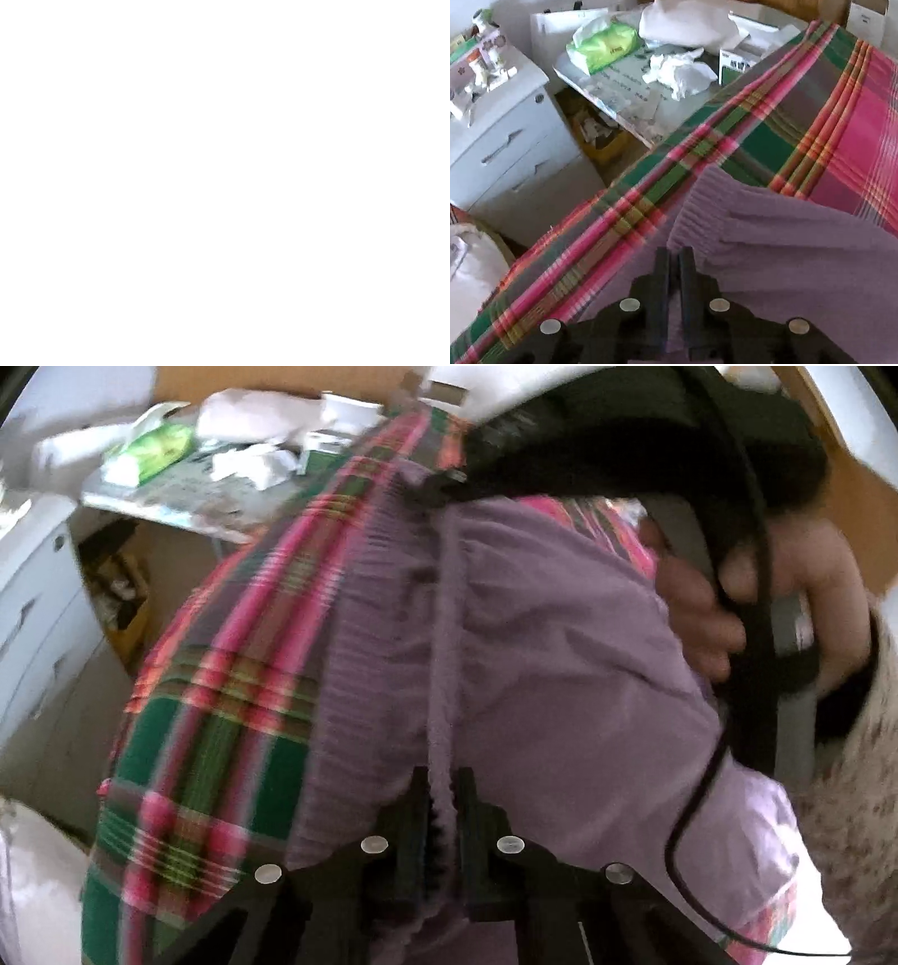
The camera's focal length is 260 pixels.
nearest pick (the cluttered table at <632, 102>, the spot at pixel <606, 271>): The spot at pixel <606, 271>
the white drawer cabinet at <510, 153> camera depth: 21.4 inches
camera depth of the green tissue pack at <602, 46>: 17.5 inches
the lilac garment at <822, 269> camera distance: 5.5 inches
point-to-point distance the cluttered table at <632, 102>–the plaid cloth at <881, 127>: 14.4 inches
